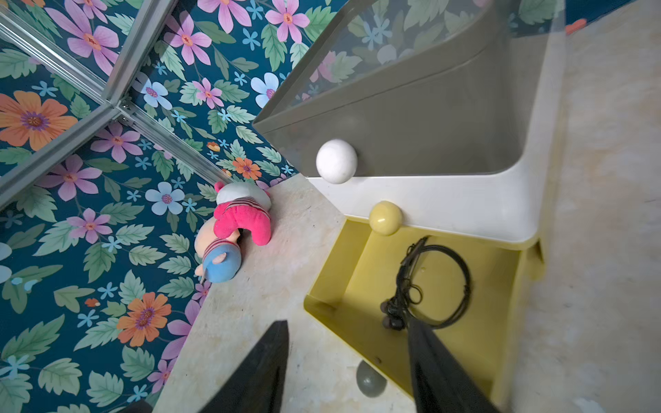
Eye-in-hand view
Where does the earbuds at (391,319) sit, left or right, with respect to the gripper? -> right
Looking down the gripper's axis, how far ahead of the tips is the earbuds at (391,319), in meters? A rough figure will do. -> 0.11 meters
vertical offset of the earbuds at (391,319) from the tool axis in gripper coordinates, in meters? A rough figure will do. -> 0.13 meters down
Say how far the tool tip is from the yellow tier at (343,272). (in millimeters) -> 216 millimeters
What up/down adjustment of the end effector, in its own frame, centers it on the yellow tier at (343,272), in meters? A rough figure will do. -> 0.13 meters down
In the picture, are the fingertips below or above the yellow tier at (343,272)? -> below
